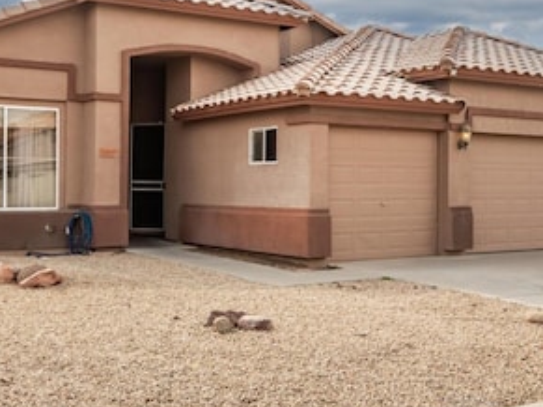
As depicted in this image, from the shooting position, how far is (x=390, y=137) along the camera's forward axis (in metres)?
15.8

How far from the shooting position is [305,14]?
755 inches

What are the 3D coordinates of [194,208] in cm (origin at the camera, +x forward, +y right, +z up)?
(1811, -151, -9)

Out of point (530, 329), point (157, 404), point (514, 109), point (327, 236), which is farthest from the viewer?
point (514, 109)

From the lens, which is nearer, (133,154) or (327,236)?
(327,236)

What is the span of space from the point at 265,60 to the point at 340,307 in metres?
9.08

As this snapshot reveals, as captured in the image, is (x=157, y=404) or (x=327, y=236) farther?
(x=327, y=236)

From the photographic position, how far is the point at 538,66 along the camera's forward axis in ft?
58.9

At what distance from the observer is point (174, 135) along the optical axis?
1905 centimetres

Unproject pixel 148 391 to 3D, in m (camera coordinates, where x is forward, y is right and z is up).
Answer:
(6.65, -0.88, -1.35)

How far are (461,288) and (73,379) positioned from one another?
6.77 m

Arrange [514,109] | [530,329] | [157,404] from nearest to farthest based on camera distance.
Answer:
[157,404] → [530,329] → [514,109]

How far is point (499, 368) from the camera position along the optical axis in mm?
7586

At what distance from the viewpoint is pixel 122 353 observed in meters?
7.83

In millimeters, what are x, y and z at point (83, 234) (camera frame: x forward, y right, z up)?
(16702, -3413, -552)

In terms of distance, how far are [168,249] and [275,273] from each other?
168 inches

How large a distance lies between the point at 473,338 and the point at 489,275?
5228mm

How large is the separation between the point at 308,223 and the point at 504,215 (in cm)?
488

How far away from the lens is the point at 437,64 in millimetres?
16365

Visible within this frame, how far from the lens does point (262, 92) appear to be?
15.6 metres

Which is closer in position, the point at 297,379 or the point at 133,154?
the point at 297,379

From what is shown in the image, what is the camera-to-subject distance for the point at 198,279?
43.4ft

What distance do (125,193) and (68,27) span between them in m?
3.25
